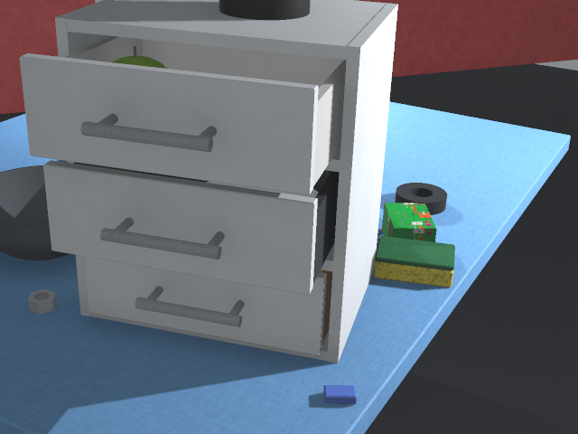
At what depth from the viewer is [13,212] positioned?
3.372ft

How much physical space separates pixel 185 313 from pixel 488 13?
4.53m

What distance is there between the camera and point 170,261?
71.8 cm

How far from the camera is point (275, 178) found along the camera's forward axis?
0.64m

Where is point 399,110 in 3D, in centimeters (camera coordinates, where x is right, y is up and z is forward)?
(21.0, 20.1, 154.3)

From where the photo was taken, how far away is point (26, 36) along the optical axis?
3.85m

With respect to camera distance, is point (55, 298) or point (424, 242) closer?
point (55, 298)

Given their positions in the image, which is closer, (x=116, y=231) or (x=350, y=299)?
(x=116, y=231)

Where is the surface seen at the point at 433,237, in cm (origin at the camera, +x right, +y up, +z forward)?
(17.6, -2.5, 99.4)

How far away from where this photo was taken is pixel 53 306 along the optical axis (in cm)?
86.5

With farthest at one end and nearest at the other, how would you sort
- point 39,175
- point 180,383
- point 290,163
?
point 39,175 → point 180,383 → point 290,163

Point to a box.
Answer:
(408, 221)

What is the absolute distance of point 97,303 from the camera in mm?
833

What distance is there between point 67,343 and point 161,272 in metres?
0.12

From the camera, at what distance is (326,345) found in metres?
0.80

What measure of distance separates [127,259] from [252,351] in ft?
0.54

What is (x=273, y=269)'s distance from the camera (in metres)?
0.69

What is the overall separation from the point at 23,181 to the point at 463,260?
565mm
